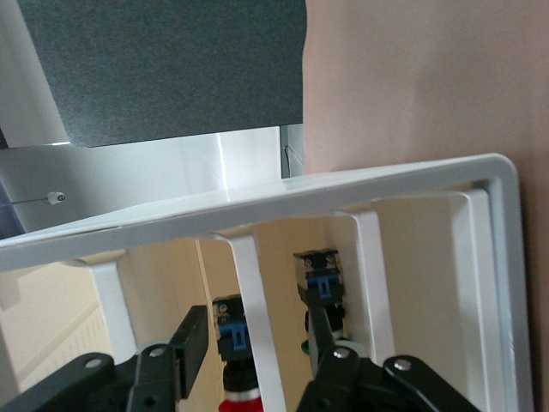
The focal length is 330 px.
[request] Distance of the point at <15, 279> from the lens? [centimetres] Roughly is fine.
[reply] Close to 18 cm.
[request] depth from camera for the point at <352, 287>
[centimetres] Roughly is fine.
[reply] About 23 cm.
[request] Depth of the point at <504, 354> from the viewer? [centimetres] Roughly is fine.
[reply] 19 cm from the camera.
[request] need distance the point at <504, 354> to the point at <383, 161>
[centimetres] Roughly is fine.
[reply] That's roughly 20 cm.
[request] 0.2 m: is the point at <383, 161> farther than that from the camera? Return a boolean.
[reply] True
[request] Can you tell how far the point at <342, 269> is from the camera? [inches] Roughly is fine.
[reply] Around 10 in.
